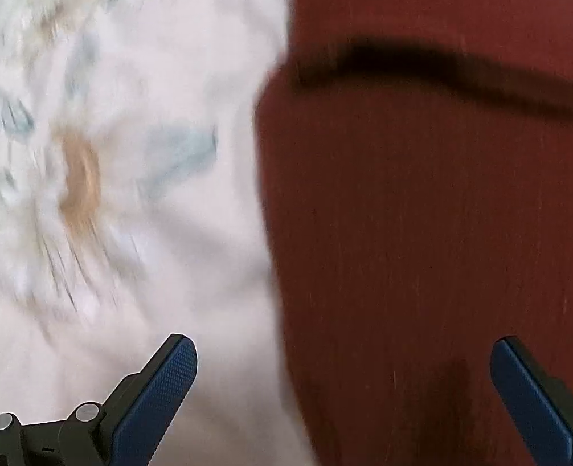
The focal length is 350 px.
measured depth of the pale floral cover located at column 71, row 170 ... 166 millimetres
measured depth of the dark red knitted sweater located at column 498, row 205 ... 138 millimetres
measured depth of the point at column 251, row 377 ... 126 millimetres
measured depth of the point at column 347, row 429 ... 114 millimetres
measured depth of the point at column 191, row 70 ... 181 millimetres
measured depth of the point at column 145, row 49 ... 195 millimetres
